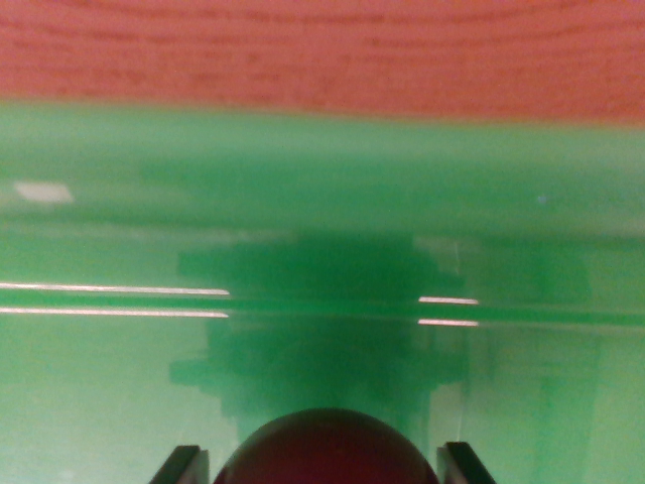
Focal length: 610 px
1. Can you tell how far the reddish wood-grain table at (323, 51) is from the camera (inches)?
7.5 inches
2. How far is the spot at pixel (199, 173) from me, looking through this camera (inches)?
7.4 inches
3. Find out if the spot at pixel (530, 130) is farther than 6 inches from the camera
Yes
